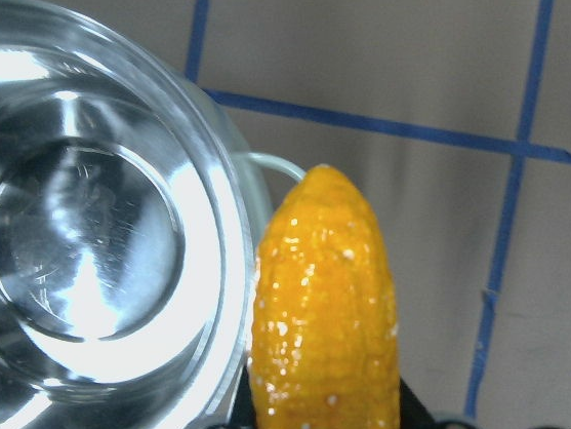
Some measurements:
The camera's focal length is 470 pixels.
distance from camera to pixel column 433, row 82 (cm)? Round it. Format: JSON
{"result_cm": 34}
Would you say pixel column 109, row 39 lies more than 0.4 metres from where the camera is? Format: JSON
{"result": false}
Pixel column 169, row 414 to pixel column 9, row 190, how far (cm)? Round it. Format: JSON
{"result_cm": 18}
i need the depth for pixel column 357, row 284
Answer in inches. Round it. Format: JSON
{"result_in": 5}
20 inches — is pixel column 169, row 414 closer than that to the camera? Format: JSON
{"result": true}
